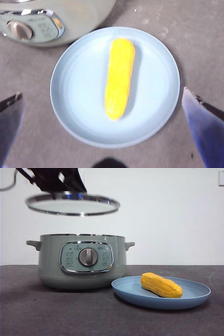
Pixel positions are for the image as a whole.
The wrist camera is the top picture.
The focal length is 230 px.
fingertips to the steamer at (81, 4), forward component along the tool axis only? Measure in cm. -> 24.3 cm
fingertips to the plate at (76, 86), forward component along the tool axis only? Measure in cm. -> 22.2 cm
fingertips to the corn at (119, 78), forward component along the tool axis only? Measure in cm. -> 18.7 cm
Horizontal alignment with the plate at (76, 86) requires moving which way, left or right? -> left
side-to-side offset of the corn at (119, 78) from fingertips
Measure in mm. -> 21 mm right
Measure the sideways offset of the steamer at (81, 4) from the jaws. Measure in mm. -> 37 mm left
